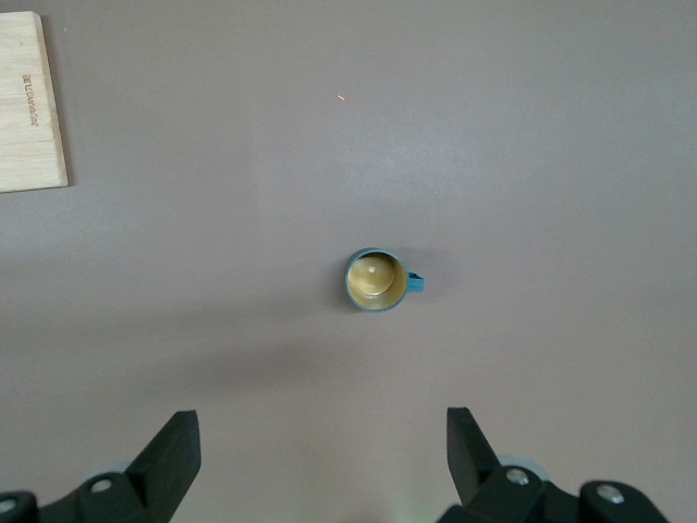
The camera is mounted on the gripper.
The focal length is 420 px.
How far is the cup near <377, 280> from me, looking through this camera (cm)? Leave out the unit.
63.2

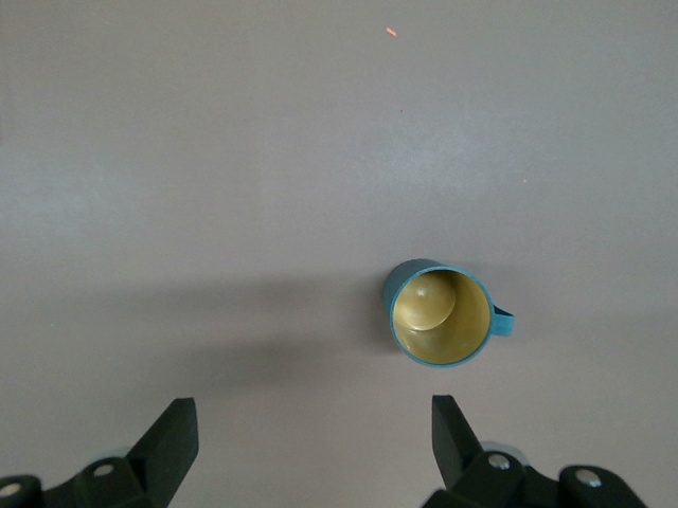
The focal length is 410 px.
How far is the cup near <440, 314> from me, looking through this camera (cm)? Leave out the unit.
40.6

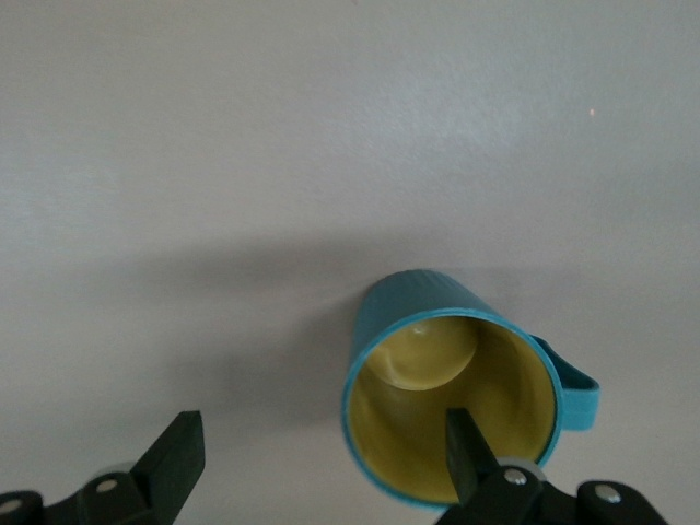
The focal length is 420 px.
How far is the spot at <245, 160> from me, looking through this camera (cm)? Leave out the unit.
22.4

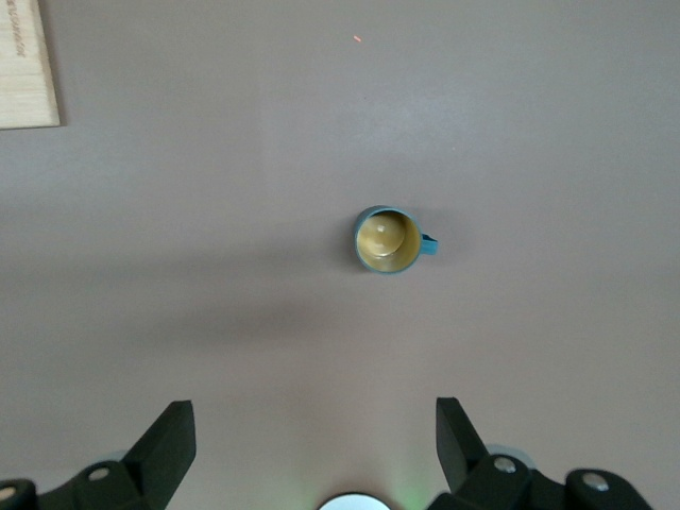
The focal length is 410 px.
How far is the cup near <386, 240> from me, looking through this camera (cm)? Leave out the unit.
58.5

